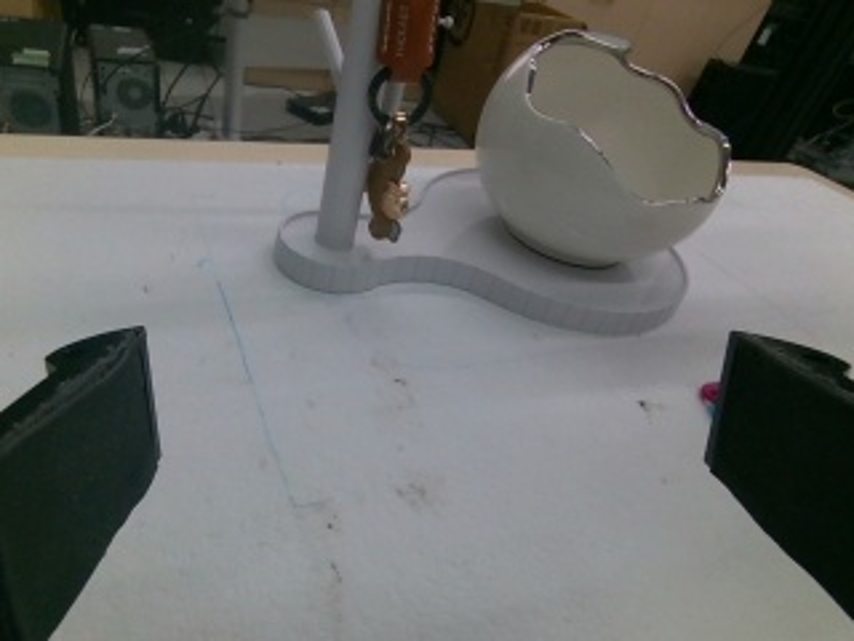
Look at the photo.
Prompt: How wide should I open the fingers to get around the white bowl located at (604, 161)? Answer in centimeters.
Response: 12.3

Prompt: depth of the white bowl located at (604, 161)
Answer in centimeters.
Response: 26.7

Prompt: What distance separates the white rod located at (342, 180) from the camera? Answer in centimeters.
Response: 27.2

